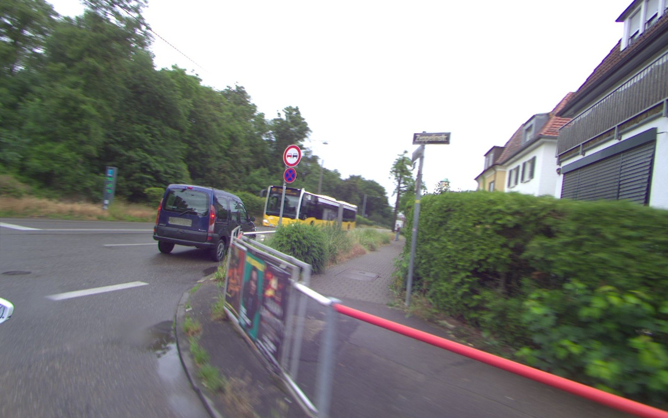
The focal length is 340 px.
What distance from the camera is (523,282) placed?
4658 mm

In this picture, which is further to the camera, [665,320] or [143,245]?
[143,245]

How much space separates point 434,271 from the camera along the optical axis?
5919 mm

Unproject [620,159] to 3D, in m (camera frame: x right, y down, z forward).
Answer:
(6.53, -1.30, 7.86)

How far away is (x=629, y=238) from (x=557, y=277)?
86 centimetres

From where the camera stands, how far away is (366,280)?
27.3 ft

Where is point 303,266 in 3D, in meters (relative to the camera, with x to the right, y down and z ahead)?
(-0.75, 1.07, 8.01)

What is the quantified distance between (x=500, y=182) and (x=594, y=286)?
31.5 metres

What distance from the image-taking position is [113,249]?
8.54 meters

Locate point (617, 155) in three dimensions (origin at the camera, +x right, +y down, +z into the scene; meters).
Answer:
(6.68, -1.43, 8.13)

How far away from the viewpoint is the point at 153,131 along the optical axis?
2534 cm

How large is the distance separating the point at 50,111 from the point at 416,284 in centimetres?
2239

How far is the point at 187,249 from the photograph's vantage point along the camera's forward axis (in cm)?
1006

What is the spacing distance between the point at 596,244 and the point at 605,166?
6.69 meters

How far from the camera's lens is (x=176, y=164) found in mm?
26831

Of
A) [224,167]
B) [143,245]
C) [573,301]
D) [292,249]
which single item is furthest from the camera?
[224,167]

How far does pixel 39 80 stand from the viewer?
22641mm

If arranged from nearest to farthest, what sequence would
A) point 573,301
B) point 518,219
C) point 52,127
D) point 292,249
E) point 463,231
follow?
1. point 573,301
2. point 518,219
3. point 463,231
4. point 292,249
5. point 52,127

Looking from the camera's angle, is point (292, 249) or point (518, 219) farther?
point (292, 249)

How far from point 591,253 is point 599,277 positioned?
0.24 metres

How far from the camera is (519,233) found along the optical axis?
441 cm

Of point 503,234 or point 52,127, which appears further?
point 52,127

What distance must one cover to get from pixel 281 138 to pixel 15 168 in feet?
104
